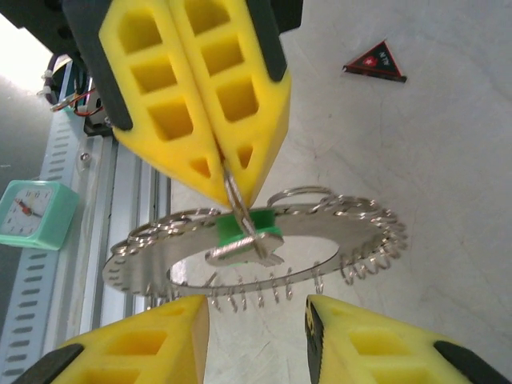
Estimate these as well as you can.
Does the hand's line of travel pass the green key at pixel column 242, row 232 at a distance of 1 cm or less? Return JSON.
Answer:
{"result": false}
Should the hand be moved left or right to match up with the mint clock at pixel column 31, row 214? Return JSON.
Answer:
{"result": "left"}
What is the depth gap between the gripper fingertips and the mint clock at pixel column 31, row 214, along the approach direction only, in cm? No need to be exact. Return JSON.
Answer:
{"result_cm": 18}
